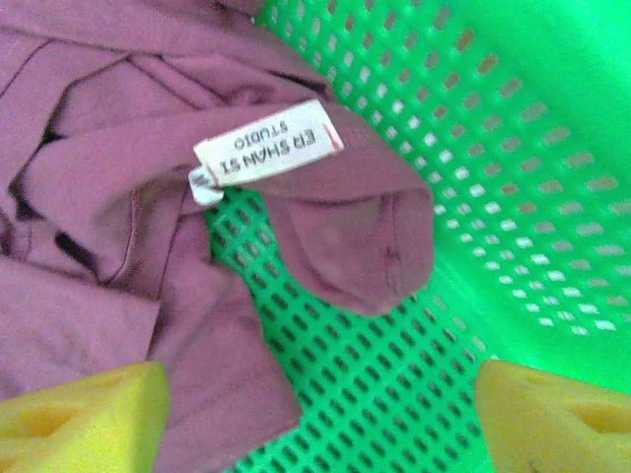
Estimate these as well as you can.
Where, left or right, would the green basket at (503, 98) be in a top-bottom flipped copy of the picture?
Answer: right
If something struck the green basket at (503, 98) on its right as seen in the photo, would the green basket at (503, 98) move toward the middle or the edge of the frame?
Answer: the middle
